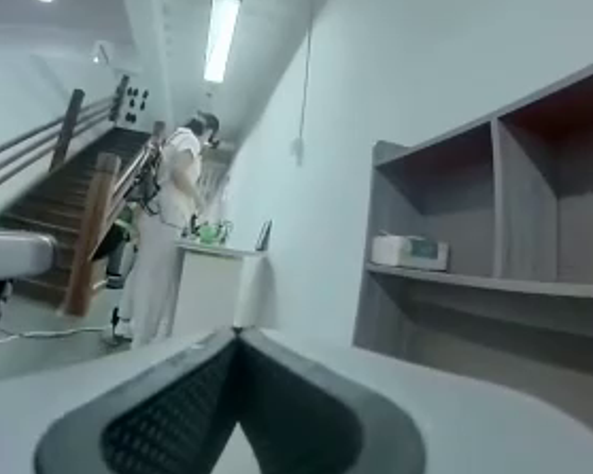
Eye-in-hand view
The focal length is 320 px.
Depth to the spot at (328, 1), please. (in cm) about 151.0 cm
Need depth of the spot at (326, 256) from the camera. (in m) about 1.206 m
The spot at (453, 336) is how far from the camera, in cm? about 57.7 cm
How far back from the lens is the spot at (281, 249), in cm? about 176.7 cm
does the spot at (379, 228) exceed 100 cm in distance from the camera no
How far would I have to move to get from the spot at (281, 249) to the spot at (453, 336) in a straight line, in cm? about 125.0 cm
